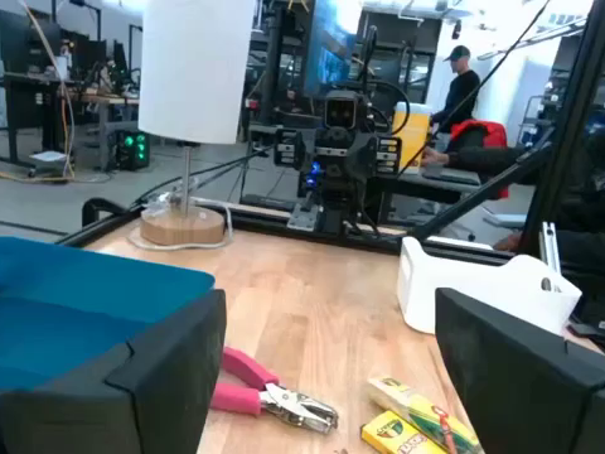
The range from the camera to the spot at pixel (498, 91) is 3626 millimeters.
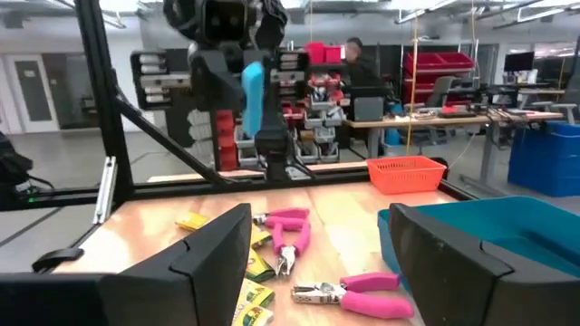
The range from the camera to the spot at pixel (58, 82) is 4289 millimeters.
